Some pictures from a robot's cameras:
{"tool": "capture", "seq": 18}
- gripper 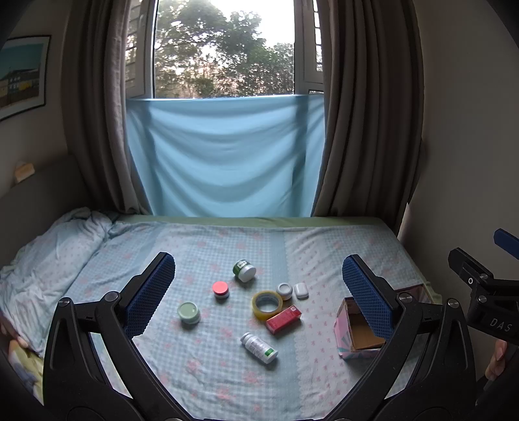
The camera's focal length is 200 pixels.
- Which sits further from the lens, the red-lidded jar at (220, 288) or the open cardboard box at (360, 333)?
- The red-lidded jar.
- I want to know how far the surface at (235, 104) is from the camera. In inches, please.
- About 39.4 inches.
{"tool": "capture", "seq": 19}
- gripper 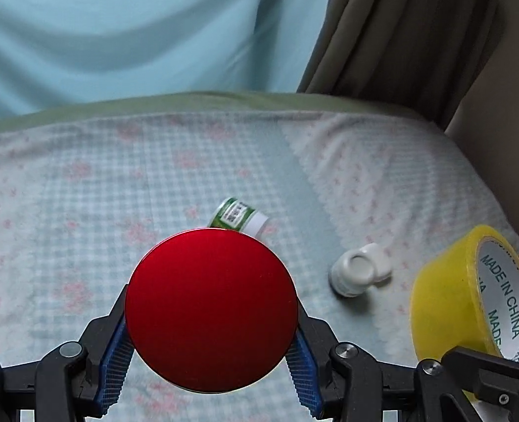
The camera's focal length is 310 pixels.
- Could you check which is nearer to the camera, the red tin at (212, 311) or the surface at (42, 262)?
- The red tin at (212, 311).
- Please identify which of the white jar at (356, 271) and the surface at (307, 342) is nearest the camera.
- The surface at (307, 342).
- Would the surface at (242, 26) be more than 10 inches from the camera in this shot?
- Yes.
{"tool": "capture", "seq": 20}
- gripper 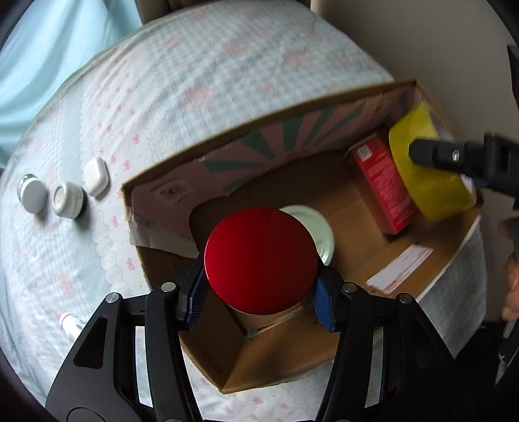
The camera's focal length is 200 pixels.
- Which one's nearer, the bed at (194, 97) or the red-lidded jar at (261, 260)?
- The red-lidded jar.
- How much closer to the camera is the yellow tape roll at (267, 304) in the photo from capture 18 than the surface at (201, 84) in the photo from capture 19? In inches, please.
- 9.9 inches.
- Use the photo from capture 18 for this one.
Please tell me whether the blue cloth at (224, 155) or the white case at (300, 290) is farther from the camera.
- The blue cloth.
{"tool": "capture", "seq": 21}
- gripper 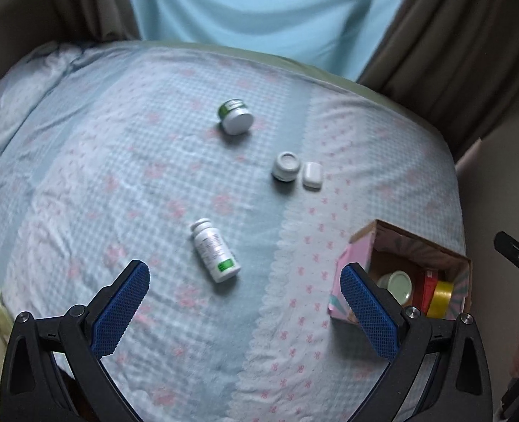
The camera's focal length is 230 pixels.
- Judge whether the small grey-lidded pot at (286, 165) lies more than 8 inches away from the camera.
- Yes.
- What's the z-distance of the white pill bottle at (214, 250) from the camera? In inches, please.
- About 13.9 inches.
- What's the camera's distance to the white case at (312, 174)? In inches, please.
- About 18.4 inches.
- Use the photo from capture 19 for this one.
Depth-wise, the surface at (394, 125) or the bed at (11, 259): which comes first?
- The bed at (11, 259).
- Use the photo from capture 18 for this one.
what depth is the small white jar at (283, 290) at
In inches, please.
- About 23.4 inches.
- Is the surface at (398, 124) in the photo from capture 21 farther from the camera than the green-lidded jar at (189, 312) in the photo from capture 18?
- Yes.
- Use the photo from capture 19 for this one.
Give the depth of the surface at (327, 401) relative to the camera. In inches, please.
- About 2.6 inches.
